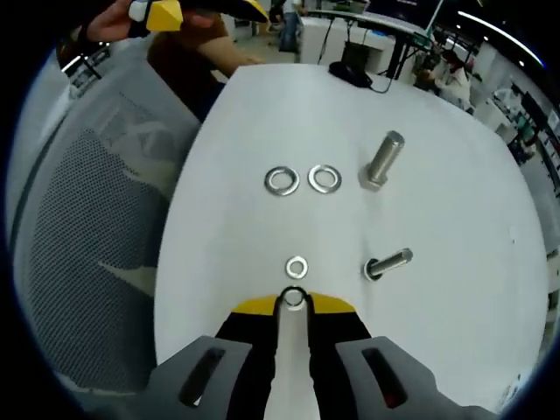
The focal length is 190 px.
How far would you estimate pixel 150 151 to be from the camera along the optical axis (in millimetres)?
178

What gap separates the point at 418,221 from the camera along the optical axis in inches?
6.71

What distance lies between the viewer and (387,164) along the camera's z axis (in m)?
0.15

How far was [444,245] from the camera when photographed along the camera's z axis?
0.16m

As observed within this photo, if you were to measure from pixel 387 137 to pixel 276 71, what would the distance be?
1.126ft

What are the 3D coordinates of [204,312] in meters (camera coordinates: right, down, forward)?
(-0.072, 0.086, 0.133)

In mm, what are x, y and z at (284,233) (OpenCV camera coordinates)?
(-2, 18, 167)

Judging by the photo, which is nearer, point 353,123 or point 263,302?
point 263,302

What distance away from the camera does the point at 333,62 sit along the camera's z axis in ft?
1.04

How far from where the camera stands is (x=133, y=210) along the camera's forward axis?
156 millimetres

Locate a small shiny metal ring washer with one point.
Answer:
[295, 298]

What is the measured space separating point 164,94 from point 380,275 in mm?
338

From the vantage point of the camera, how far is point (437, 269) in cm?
14.6

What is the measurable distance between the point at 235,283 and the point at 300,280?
5.5cm

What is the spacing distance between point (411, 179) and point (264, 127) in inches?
8.12

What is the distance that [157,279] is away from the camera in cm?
14.3

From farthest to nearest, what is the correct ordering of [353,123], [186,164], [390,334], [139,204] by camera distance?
[353,123], [186,164], [139,204], [390,334]

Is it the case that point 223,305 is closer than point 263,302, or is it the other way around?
point 263,302
